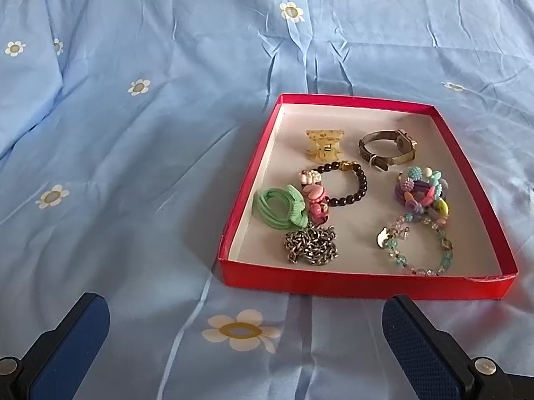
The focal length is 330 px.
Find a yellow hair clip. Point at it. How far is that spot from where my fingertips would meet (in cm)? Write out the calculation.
Where the fingertips would meet: pixel (245, 288), depth: about 13.1 cm
Yellow hair clip: pixel (324, 143), depth: about 32.5 cm
Forward = object depth - fingertip depth = 32.5 - 13.1 = 19.4 cm
Right of the fingertips: about 8.0 cm
Down from the fingertips: about -9.6 cm
Straight-line distance = sqrt(forward^2 + right^2 + down^2) = sqrt(19.4^2 + 8.0^2 + (-9.6)^2) = 23.1 cm
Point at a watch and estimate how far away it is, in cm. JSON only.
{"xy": [388, 147], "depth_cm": 34.2}
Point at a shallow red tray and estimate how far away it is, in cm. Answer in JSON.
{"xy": [366, 278], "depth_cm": 18.5}
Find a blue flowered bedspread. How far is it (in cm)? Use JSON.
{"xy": [155, 94], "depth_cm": 55.6}
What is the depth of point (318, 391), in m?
0.146
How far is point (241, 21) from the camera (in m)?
0.549
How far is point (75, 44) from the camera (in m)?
0.623
